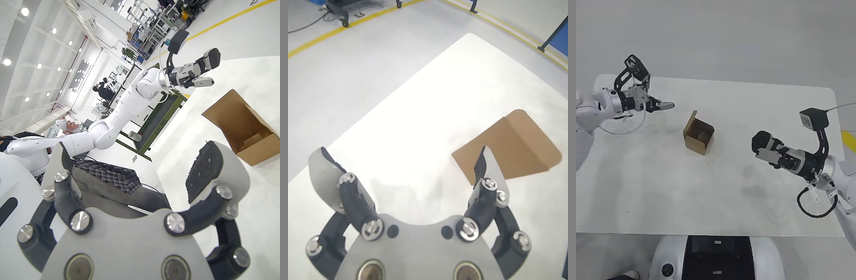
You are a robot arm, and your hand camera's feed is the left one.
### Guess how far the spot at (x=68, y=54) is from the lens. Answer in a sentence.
The camera sees the spot at (x=68, y=54) at a depth of 16.0 feet.

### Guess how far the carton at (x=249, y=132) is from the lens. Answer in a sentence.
The camera sees the carton at (x=249, y=132) at a depth of 1.1 feet.

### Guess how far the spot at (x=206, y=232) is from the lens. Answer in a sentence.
The camera sees the spot at (x=206, y=232) at a depth of 1.1 feet.

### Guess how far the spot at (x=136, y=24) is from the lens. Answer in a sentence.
The camera sees the spot at (x=136, y=24) at a depth of 14.1 feet.

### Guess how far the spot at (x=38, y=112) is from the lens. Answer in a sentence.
The camera sees the spot at (x=38, y=112) at a depth of 16.2 feet.

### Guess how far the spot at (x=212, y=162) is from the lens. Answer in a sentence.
The camera sees the spot at (x=212, y=162) at a depth of 0.3 feet.

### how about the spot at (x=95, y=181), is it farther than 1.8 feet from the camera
yes

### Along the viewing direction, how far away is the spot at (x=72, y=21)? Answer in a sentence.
The distance from the camera to the spot at (x=72, y=21) comes out to 13.8 feet.

